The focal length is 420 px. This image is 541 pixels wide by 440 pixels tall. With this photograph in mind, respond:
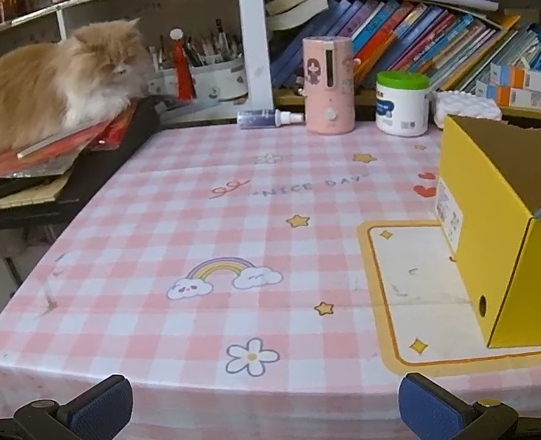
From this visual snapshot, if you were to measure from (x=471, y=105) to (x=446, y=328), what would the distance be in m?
0.520

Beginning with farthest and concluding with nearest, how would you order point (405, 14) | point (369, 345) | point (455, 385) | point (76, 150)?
point (405, 14), point (76, 150), point (369, 345), point (455, 385)

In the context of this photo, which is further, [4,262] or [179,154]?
[4,262]

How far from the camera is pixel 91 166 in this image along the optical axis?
0.628 meters

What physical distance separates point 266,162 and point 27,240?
842mm

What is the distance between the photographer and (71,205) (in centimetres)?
57.4

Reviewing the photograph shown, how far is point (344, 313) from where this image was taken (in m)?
0.340

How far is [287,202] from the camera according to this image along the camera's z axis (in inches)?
20.20

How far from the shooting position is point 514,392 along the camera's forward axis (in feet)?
0.850

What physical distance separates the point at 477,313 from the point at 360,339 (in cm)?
10.5

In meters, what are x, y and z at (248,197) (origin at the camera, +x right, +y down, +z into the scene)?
(-0.027, -0.029, 0.533)

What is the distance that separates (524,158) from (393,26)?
1.538 feet

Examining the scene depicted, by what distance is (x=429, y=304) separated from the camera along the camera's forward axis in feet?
1.119

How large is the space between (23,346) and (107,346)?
9.1cm

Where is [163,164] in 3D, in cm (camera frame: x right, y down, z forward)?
(-17.0, -9.2, 66.1)

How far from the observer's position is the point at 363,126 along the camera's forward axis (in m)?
0.743

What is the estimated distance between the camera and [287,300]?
1.182 feet

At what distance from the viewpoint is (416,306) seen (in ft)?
1.117

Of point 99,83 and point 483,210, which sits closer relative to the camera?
point 483,210

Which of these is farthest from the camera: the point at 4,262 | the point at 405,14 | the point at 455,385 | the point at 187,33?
the point at 4,262

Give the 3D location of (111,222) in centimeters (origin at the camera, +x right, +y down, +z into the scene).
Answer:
(-20.2, 0.0, 51.0)

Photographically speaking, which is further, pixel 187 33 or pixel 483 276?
pixel 187 33

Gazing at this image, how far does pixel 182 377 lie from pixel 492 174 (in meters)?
0.283
